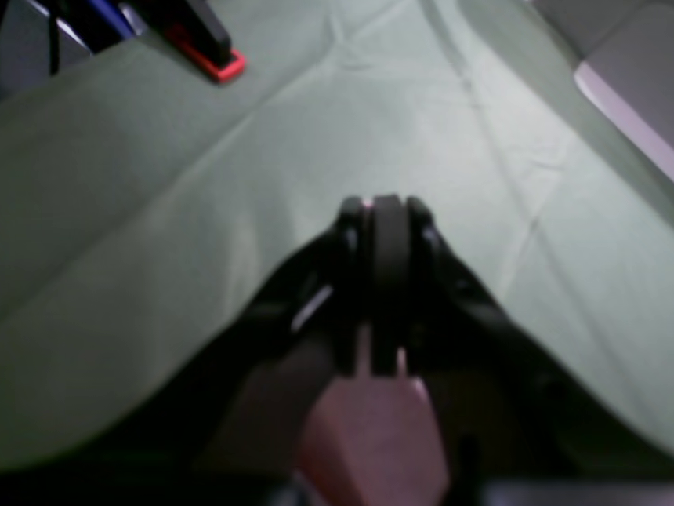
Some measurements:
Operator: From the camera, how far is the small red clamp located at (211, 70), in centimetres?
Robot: 32.7 cm
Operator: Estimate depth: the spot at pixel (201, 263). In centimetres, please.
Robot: 26.8 cm
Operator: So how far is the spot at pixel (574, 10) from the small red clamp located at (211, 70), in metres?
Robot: 0.465 m
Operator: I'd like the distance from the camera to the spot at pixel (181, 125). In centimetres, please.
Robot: 30.7 cm
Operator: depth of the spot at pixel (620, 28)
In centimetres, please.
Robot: 48.2 cm
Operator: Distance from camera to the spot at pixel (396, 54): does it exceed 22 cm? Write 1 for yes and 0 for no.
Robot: 1
